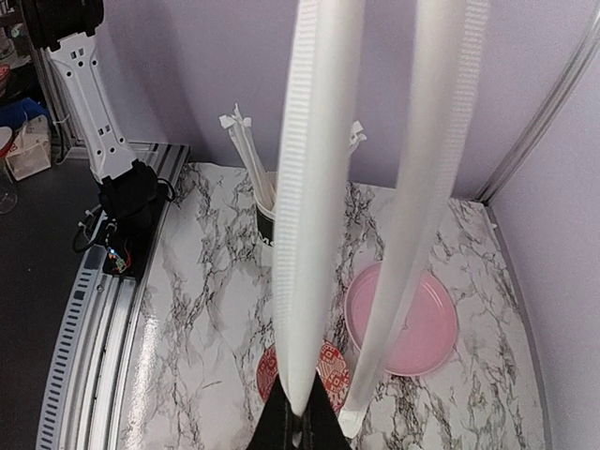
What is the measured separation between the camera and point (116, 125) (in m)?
0.35

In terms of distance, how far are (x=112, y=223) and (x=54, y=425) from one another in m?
0.35

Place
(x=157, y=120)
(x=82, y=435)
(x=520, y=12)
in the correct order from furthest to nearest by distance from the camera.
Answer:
(x=157, y=120) → (x=520, y=12) → (x=82, y=435)

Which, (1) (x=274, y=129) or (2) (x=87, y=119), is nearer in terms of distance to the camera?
(2) (x=87, y=119)

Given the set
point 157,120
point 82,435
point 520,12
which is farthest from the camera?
point 157,120

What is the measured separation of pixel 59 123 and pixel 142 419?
600 millimetres

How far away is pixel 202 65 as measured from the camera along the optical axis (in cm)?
51.8

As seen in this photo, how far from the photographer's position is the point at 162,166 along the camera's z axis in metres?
0.61

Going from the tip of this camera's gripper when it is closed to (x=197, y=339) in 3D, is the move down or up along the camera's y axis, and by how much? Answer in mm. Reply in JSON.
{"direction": "down", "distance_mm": 114}

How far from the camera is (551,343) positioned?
461 millimetres

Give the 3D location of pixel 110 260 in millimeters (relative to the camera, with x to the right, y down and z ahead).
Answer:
(-291, 60, 460)

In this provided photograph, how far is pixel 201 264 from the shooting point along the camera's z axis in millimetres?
499

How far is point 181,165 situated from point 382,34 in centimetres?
45.3

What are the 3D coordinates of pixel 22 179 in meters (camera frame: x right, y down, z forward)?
(-0.593, -0.095, 0.533)

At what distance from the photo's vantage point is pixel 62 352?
368mm

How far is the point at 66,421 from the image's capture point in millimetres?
311

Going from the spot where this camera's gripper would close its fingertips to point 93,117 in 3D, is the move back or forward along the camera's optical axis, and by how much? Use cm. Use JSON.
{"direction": "forward", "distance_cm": 23.0}

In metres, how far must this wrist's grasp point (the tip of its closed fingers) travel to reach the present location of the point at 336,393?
0.33

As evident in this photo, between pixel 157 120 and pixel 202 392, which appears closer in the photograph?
pixel 202 392

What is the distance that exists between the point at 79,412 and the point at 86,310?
157 millimetres

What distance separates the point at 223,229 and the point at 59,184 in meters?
0.37

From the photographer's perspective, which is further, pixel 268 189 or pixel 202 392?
pixel 268 189

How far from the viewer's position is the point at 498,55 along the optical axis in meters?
0.46

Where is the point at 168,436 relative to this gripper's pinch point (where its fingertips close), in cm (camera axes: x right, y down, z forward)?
(-16.2, 22.6, 24.3)

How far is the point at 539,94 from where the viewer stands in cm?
50.2

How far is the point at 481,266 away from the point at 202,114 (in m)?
0.64

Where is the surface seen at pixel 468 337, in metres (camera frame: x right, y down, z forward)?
(0.309, 0.202, 0.486)
